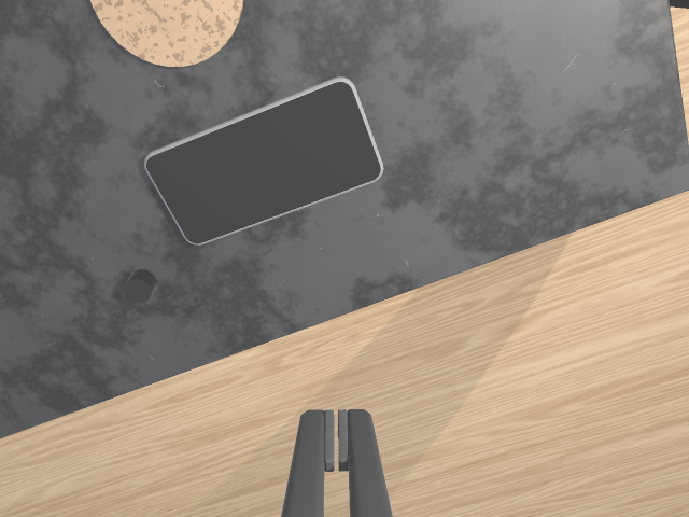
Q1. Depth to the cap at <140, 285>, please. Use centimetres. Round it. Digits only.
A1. 40

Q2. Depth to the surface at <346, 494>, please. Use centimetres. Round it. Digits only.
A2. 158

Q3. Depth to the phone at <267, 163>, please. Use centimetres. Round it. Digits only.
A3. 37

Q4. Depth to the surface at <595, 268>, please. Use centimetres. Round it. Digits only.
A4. 124

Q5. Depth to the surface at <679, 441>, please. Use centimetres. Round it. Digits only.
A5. 148

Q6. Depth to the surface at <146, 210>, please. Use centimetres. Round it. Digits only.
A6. 39

